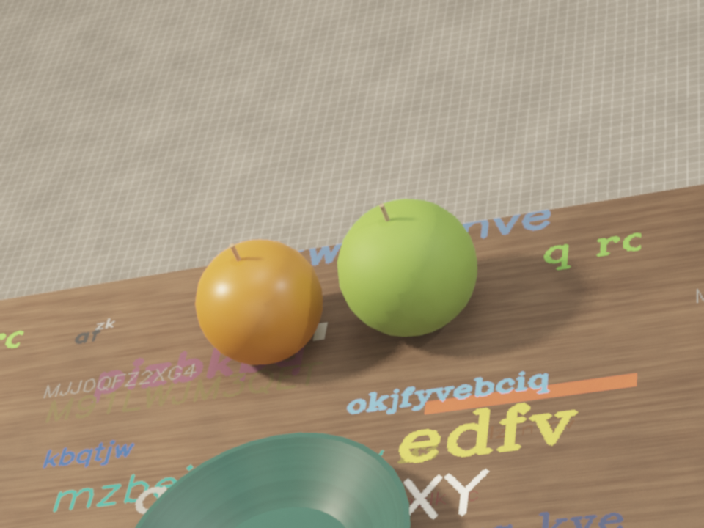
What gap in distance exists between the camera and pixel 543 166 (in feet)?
7.182

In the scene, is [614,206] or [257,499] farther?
[614,206]

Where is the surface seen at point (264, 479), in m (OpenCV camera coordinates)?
(-0.043, 0.106, 0.953)

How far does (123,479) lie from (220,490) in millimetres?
74

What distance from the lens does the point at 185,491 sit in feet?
3.129

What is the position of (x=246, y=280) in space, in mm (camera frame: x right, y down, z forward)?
(-54, 9, 997)

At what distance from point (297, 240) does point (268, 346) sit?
1.236m

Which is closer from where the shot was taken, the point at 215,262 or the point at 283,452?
the point at 283,452

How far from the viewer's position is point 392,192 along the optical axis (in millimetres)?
2244

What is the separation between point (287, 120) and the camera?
7.953ft

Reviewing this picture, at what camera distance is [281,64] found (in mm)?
2525

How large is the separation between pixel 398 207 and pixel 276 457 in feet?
0.471

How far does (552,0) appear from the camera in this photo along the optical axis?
7.975 feet

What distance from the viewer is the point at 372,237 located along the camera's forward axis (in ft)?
3.213

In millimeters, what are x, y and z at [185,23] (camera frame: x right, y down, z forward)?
(-230, -334, 2683)

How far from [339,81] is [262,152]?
0.478 ft

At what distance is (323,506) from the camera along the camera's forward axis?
36.85 inches

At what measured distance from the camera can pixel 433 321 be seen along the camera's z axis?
98.4 cm

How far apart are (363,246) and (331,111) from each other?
144.0 cm

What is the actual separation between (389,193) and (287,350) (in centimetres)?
124.2
